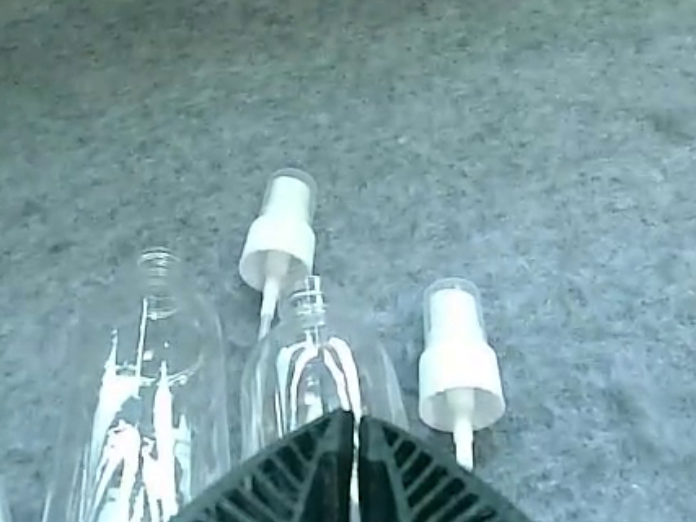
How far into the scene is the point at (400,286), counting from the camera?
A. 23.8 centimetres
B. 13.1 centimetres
A.
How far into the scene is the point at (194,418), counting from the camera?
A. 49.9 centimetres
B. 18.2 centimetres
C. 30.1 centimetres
B.
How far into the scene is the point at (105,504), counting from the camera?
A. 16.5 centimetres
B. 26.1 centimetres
A.
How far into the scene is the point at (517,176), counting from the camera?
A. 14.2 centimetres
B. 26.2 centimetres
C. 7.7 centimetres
B.
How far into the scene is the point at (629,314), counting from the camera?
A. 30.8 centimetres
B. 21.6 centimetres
B.
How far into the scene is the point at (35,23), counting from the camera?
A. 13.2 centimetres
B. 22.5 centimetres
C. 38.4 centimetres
C.
